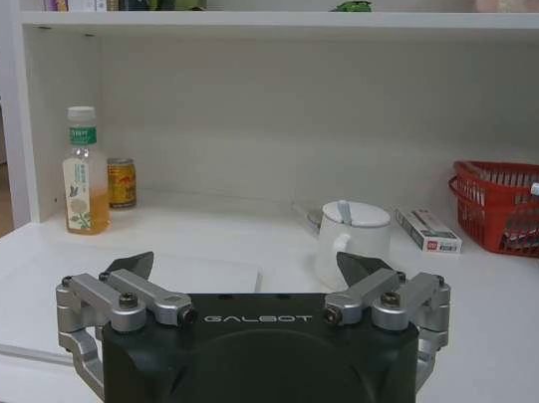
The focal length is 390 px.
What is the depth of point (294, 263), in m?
0.562
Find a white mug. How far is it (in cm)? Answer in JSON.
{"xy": [352, 239], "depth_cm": 46.6}
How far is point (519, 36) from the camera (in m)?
0.540
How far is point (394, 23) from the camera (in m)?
0.494
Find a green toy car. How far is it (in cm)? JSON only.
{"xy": [350, 5], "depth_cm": 55.1}
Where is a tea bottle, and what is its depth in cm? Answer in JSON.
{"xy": [86, 174], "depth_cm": 60.1}
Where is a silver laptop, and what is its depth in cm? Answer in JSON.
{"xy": [25, 302], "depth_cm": 42.7}
